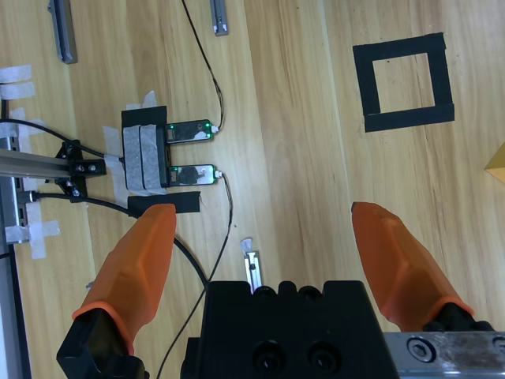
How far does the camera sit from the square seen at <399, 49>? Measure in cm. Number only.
35.4

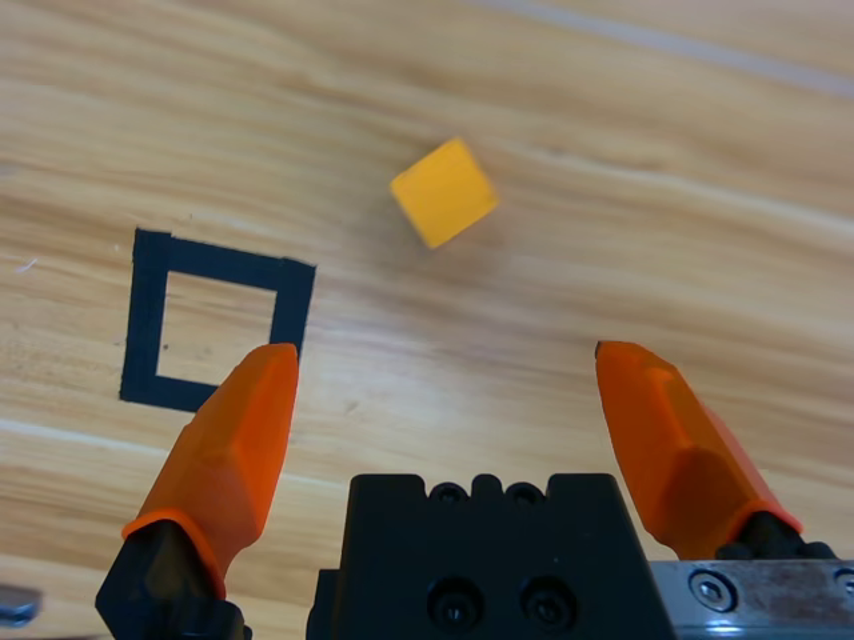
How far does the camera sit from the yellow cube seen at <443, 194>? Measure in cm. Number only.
24.9

